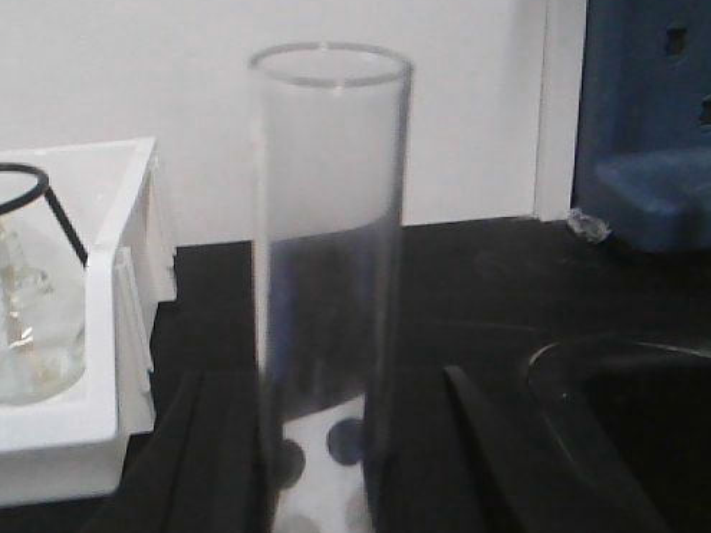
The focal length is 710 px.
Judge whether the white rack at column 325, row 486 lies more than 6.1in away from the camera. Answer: no
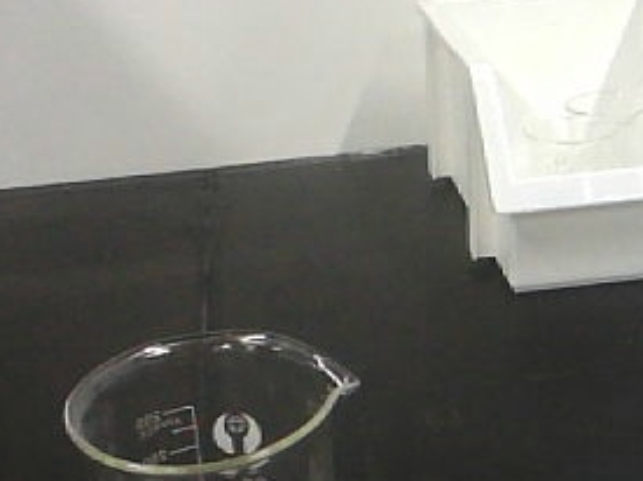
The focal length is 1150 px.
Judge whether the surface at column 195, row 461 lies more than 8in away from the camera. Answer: yes
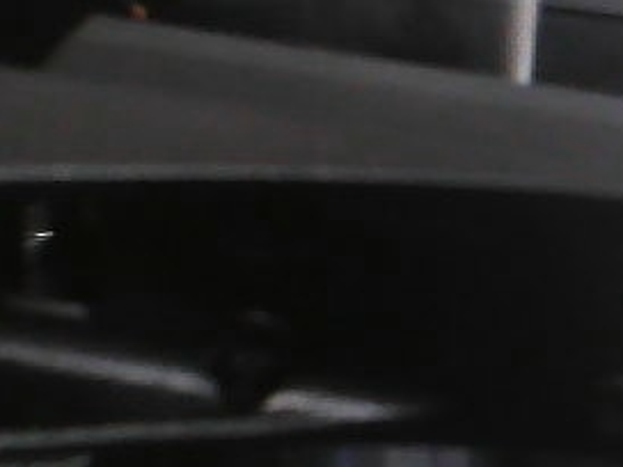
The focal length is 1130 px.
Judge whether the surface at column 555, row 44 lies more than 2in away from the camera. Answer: yes
